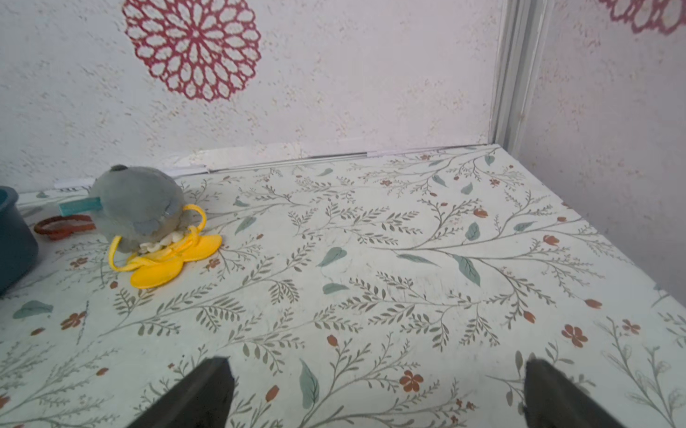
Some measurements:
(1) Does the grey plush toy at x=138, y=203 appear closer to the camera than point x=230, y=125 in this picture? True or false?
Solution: true
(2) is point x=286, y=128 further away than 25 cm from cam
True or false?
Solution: true
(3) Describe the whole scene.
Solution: A pale surface printed with leafy branches and small flowers fills most of the view. A few items sit on the left, including a grey rounded object, a yellow item and a dark container cut off by the edge. Behind them is a pale speckled wall with a red design.
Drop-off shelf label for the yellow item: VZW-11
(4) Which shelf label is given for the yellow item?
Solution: VZW-11
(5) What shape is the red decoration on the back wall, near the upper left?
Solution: It is round, like a flower with many petals.
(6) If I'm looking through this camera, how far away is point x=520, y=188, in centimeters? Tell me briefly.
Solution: The depth is 37.2 cm.
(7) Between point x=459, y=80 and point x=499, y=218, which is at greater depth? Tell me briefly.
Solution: I'd go with point x=459, y=80.
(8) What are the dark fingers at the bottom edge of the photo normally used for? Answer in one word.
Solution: Gripping
